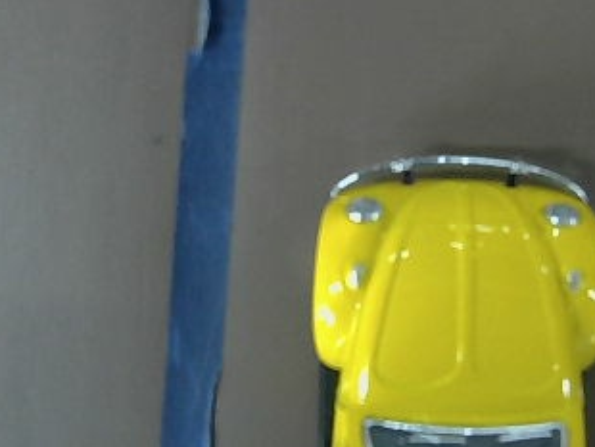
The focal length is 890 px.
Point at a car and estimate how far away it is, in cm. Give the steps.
Pixel: (463, 271)
Opposite edges: (333, 404), (582, 404)
Span in pixels = 582 − 333 = 249 px
Real span ≈ 3.8 cm
Depth = focal length × real span ÷ span in pixels = 890 × 3.8 ÷ 249 = 13.6 cm
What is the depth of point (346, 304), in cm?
14.0
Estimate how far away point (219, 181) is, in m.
0.162
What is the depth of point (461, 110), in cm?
16.1
